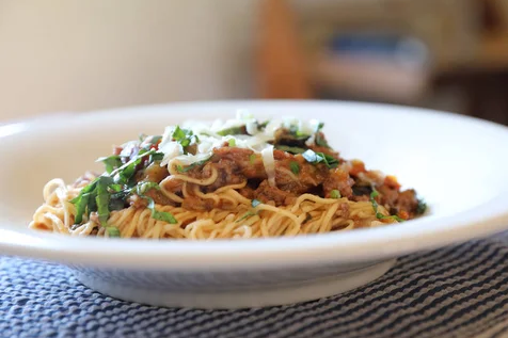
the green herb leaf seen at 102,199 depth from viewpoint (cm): 48.0
